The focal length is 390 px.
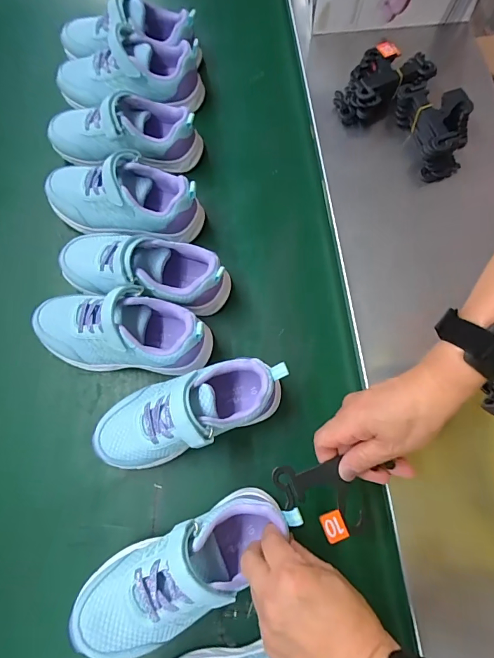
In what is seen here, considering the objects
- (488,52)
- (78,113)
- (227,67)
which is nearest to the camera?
(78,113)

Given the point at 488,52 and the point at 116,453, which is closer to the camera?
the point at 116,453

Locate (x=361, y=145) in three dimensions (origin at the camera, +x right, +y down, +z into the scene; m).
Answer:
(0.151, -0.243, 0.523)

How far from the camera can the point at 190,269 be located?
1.491ft

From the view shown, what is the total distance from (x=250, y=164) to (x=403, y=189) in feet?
0.645

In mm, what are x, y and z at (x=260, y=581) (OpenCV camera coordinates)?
(10, 180, 282)

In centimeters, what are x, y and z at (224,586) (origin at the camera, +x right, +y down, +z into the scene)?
(-1.8, 19.8, 30.4)

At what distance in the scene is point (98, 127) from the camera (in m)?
0.473

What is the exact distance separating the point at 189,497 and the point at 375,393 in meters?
0.216

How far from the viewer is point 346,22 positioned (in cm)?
54.7

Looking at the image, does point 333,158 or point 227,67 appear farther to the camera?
point 227,67

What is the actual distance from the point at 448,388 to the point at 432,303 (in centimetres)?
18.1

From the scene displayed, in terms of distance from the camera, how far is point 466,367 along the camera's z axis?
0.936 feet

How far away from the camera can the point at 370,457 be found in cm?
31.6

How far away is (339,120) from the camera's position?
1.708ft

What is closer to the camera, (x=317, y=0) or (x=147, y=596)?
(x=147, y=596)

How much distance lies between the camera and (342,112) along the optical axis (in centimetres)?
50.7

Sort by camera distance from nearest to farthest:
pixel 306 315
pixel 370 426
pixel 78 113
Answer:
pixel 370 426
pixel 306 315
pixel 78 113

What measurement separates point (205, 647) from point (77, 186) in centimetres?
49.0

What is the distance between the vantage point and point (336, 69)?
611mm

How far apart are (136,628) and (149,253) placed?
1.101ft

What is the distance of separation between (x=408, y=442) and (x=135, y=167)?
1.283ft

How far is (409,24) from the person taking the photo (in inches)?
21.60
